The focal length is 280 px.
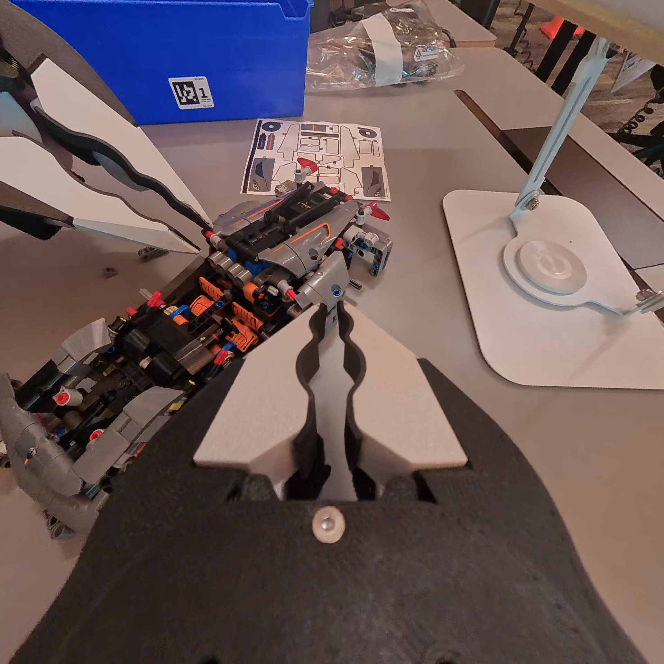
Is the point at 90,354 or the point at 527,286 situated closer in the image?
the point at 90,354

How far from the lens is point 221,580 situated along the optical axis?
43 millimetres

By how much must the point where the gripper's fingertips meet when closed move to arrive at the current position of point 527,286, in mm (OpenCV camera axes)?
(174, -26, 96)

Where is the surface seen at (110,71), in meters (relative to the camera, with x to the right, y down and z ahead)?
(-0.229, -0.269, 0.288)

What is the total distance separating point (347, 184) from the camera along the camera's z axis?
1.023 ft

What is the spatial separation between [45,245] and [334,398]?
0.286 metres

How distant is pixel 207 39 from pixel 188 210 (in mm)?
240

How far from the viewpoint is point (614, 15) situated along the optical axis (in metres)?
0.144

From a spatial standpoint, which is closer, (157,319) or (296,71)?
(157,319)

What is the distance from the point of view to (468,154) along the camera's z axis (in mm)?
358

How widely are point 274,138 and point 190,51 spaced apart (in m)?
0.107

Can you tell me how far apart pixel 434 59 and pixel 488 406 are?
49.0 centimetres

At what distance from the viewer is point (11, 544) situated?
0.149 metres

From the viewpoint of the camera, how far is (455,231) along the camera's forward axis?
0.283m

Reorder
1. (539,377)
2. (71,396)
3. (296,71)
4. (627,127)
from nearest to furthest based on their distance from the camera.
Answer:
1. (71,396)
2. (539,377)
3. (296,71)
4. (627,127)

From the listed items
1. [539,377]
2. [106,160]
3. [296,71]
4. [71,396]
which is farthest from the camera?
[296,71]

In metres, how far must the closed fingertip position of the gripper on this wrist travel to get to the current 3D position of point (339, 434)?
0.091

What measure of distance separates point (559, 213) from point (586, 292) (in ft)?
0.363

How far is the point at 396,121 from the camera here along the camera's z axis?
1.258 ft

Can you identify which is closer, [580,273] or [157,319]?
[157,319]

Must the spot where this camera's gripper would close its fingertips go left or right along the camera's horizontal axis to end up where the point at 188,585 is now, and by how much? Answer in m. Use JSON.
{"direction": "left", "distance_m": 0.022}

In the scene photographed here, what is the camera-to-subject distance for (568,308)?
0.245 metres

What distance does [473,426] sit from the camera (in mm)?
72

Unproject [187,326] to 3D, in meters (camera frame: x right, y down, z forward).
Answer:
(-0.093, -0.004, 0.179)

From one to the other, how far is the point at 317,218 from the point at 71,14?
0.297 metres

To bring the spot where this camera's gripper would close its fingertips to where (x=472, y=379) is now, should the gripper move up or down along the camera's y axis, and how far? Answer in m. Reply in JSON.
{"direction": "down", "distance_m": 0.051}

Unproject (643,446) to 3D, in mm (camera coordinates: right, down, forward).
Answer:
(219, 80, 196)
